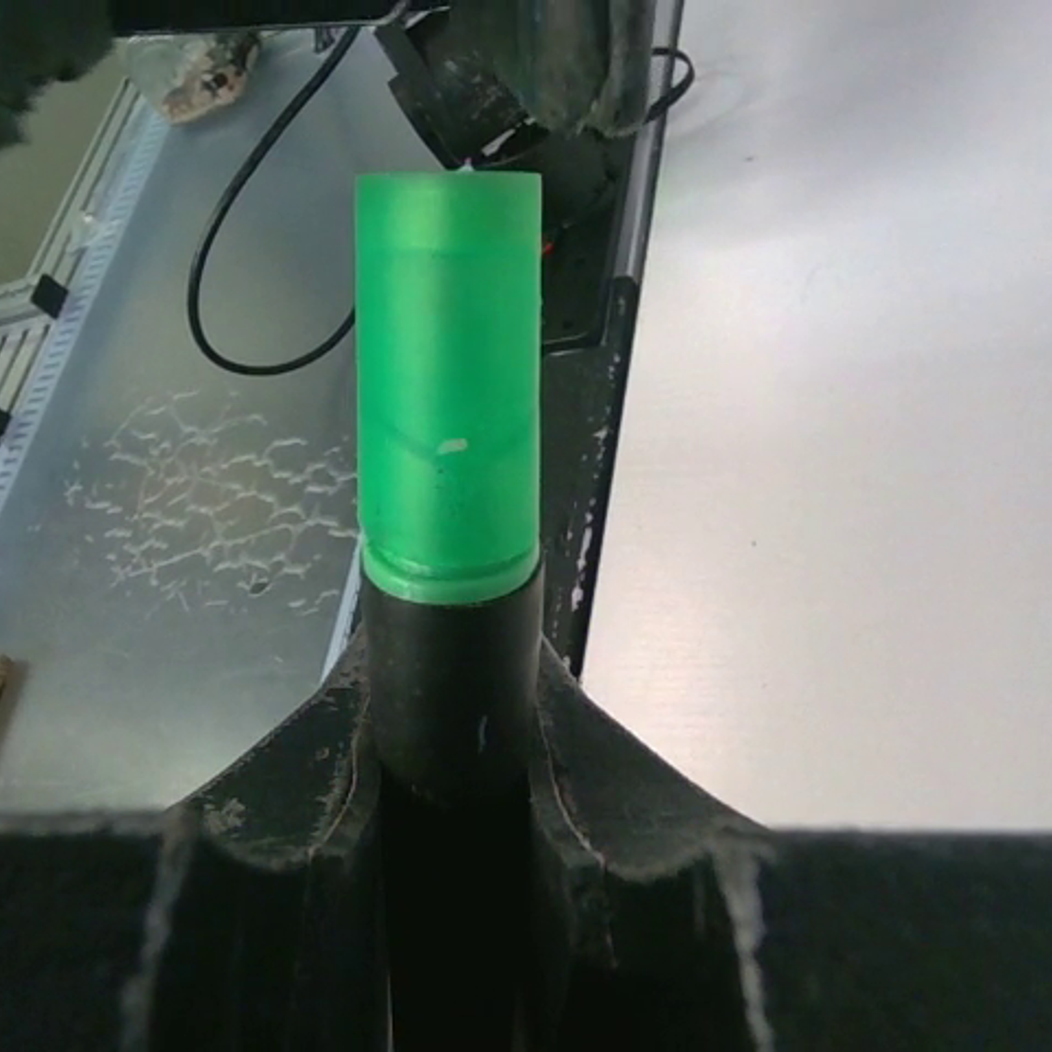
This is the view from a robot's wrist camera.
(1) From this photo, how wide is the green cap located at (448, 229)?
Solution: ~0.6 inches
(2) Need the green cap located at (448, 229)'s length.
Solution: ~1.3 inches
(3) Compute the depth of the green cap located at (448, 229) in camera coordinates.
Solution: ~2.7 inches
